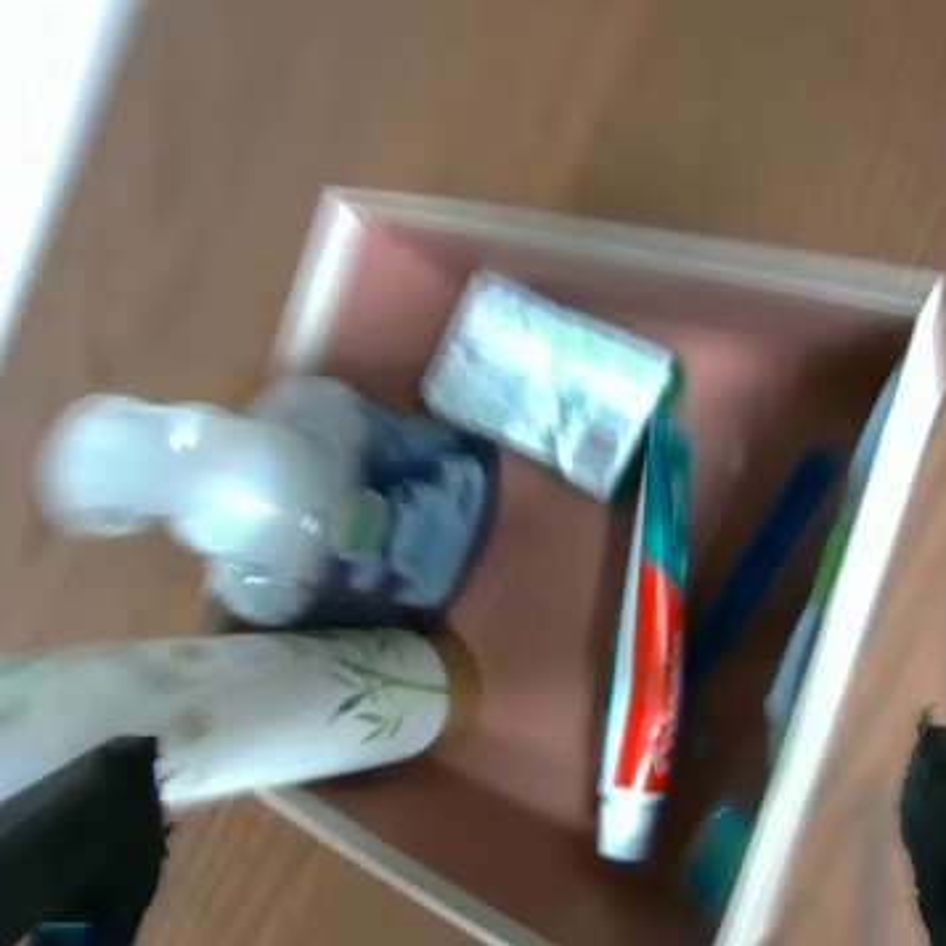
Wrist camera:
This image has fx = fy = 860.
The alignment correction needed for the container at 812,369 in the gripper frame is 101 mm right and 25 mm down.
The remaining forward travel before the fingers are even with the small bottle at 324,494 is 156 mm.
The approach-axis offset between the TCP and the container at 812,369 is 208 mm.
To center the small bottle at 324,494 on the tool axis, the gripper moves 56 mm left and 46 mm down.
